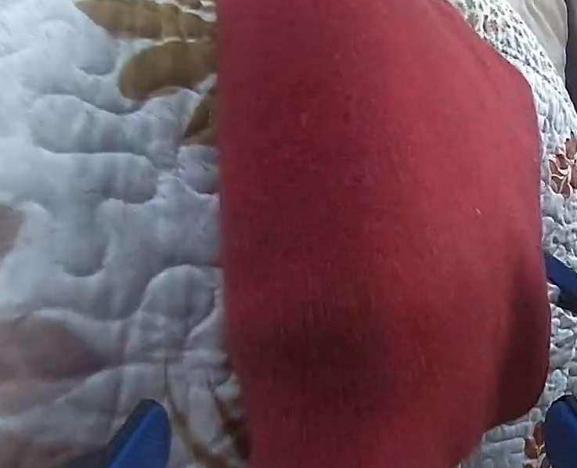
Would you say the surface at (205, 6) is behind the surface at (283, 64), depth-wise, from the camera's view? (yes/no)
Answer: yes
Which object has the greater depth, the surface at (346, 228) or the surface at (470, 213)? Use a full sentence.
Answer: Comparing the surface at (470, 213) and the surface at (346, 228), the more distant object is the surface at (470, 213).
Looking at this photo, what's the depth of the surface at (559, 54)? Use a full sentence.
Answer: The camera's distance to the surface at (559, 54) comes out to 816 millimeters.
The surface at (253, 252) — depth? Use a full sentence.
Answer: The surface at (253, 252) sits 143 millimeters from the camera.
